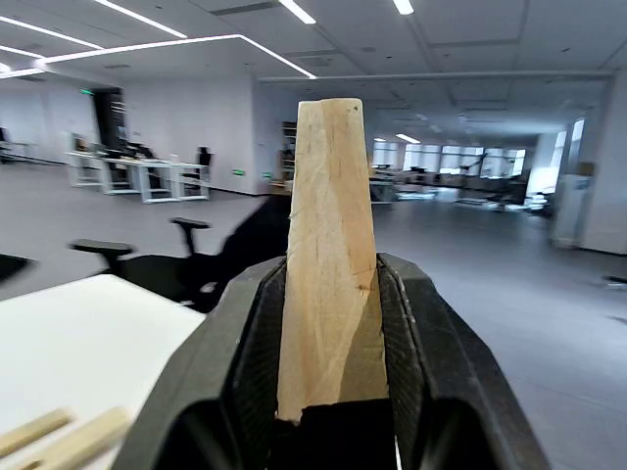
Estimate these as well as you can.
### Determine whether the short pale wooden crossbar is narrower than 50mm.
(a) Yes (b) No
(a)

